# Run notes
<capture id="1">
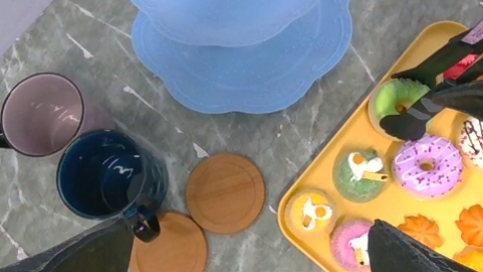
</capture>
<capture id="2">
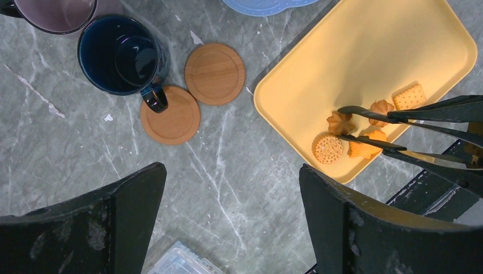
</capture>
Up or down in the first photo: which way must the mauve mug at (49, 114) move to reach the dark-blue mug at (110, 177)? down
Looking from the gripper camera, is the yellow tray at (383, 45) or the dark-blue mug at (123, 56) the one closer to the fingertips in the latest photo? dark-blue mug
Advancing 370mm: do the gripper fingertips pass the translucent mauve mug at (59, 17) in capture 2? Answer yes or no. yes
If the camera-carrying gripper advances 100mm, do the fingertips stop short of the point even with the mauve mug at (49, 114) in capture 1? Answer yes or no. yes
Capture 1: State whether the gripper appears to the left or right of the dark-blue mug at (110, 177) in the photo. right
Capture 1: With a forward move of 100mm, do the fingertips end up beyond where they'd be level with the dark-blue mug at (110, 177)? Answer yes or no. no
